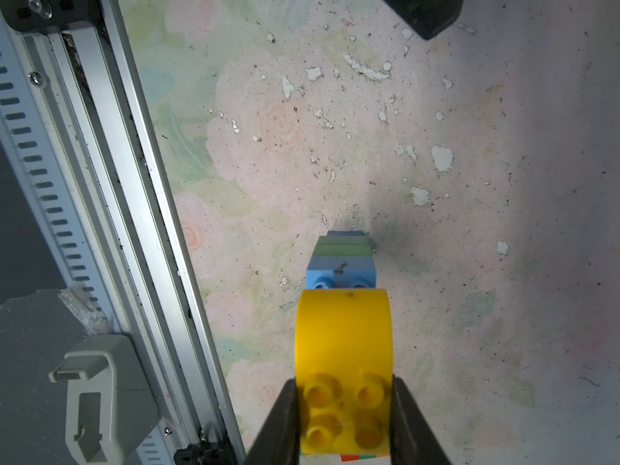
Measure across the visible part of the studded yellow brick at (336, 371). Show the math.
Real size ≈ 3.1 cm
Opposite edges: (295, 371), (392, 371)
Apparent size = 392 − 295 = 97 px
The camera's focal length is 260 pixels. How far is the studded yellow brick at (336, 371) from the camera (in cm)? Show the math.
Depth = focal length × real size / apparent size = 260 × 3.1 / 97 = 8.3 cm
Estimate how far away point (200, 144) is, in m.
0.231
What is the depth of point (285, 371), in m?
0.293
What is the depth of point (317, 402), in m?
0.082
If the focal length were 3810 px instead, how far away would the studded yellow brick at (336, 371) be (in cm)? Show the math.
Depth = focal length × real size / apparent size = 3810 × 3.1 / 97 = 121.8 cm
